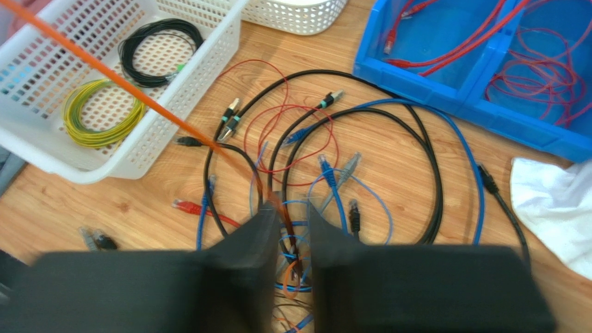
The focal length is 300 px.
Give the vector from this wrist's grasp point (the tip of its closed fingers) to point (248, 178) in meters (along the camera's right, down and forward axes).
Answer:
(-0.060, 0.000, 0.262)

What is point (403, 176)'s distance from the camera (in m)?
0.396

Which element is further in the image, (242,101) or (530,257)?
(242,101)

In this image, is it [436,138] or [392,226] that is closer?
[392,226]

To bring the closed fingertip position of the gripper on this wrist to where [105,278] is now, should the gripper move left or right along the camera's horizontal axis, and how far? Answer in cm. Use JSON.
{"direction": "left", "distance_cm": 2.0}

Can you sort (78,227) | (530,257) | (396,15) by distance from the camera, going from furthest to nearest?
(396,15), (78,227), (530,257)

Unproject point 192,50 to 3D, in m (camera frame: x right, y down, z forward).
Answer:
(-0.170, -0.196, 0.505)

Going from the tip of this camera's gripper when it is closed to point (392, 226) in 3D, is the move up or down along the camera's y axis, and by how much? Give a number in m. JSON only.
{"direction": "down", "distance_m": 0.059}

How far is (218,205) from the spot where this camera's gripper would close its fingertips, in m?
0.271

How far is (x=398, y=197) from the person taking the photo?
0.386 metres

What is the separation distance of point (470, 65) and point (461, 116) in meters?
0.065

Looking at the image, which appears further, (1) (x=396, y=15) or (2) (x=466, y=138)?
(1) (x=396, y=15)

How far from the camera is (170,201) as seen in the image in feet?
1.336

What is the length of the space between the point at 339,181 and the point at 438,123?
176mm

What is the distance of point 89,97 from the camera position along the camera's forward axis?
0.481 metres

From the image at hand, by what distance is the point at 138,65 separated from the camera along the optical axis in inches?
19.81

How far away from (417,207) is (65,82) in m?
0.556

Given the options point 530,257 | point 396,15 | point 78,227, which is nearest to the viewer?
point 530,257

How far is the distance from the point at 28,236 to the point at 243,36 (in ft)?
1.436

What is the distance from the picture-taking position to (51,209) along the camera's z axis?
1.366ft

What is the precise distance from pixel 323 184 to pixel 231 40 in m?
0.261

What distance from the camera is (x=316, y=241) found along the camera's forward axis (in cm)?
8.4

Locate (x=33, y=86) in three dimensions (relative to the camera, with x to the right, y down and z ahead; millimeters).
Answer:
(-381, -116, 435)

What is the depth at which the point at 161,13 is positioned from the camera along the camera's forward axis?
538 mm

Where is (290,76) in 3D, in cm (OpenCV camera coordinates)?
(-0.3, -13.9, 46.5)

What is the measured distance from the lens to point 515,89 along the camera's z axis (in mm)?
429

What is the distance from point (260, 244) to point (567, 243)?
0.407 metres
